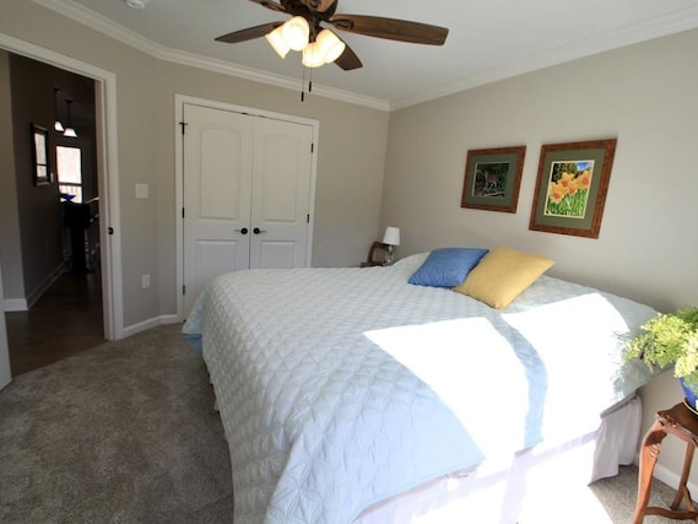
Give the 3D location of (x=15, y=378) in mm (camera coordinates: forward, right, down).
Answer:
(2434, -2174, 761)

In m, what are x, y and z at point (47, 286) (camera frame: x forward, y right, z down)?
(4.42, -3.58, 0.29)

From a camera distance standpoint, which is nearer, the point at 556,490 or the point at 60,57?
the point at 556,490

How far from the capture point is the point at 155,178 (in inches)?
126

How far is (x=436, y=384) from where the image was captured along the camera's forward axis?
117 cm

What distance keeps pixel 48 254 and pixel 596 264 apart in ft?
18.9

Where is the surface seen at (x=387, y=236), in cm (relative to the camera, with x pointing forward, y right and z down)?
(366, 39, -26)

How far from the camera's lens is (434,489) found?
3.95 ft

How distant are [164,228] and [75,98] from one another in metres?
3.56

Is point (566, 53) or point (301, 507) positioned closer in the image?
point (301, 507)

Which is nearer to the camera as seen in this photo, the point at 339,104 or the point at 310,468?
the point at 310,468

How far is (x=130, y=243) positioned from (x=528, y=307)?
9.94 feet

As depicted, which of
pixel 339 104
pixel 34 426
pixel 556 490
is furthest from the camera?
pixel 339 104

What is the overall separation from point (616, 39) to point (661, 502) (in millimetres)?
2495

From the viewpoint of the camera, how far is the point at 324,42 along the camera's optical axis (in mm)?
1801

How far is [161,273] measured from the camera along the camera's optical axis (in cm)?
340

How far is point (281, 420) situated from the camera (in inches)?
40.9

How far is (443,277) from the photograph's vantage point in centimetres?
252

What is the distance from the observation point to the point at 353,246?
4.26m

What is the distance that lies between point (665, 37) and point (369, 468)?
2583 millimetres

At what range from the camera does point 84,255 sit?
5369 millimetres

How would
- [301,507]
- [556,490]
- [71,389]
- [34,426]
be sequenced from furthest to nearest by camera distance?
[71,389], [34,426], [556,490], [301,507]

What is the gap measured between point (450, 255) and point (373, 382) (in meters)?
1.70
